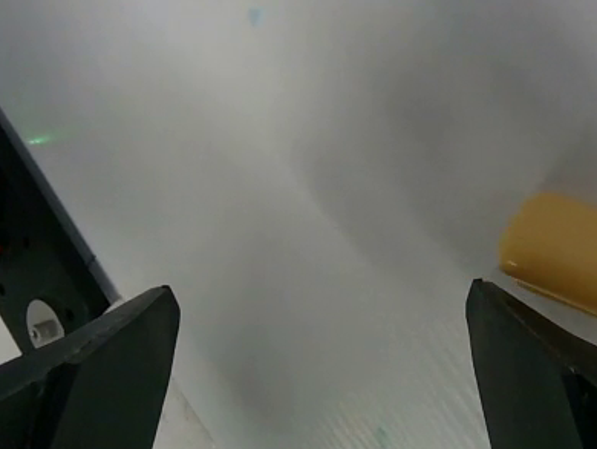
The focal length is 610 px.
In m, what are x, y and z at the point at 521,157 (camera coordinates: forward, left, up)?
(0.140, -0.053, 0.016)

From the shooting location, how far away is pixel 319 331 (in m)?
0.190

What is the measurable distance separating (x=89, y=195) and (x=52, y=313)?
6.0 centimetres

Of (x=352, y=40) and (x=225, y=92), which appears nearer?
(x=352, y=40)

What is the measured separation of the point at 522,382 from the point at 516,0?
0.084m

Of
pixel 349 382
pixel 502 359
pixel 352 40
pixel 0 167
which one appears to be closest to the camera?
pixel 502 359

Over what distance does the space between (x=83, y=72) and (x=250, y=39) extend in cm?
8.6

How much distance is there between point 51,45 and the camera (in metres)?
0.244

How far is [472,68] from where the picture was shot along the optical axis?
14.3 cm

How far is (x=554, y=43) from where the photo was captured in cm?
13.0

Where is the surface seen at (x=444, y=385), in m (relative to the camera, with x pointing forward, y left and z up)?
(0.165, -0.041, -0.045)

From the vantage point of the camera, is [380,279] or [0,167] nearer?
[380,279]

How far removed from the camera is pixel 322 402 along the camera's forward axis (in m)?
0.195

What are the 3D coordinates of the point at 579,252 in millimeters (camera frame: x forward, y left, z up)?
(126, -61, -6)

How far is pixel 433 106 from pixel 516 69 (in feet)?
0.074

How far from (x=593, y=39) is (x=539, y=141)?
0.025 m

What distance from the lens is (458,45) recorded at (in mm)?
143

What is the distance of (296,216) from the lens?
186 millimetres

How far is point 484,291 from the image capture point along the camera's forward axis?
0.134 metres

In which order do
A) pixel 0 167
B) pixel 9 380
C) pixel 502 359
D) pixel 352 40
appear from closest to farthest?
pixel 9 380 → pixel 502 359 → pixel 352 40 → pixel 0 167

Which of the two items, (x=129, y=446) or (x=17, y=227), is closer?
(x=129, y=446)

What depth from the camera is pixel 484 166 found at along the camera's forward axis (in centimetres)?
14.6

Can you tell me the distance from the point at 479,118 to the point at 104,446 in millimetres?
107
